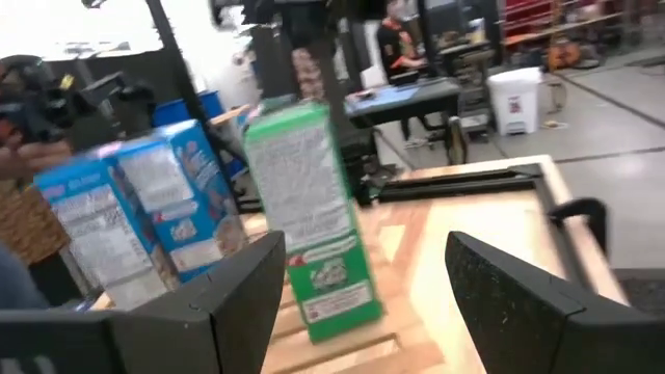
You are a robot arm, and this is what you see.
Would moving the gripper 200 millimeters in its pointing direction leave it still before the blue cereal box at (x=167, y=161)?
A) Yes
B) No
B
Must the end effector translate rightward to align with the blue cereal box at (x=167, y=161)?
A) No
B) Yes
A
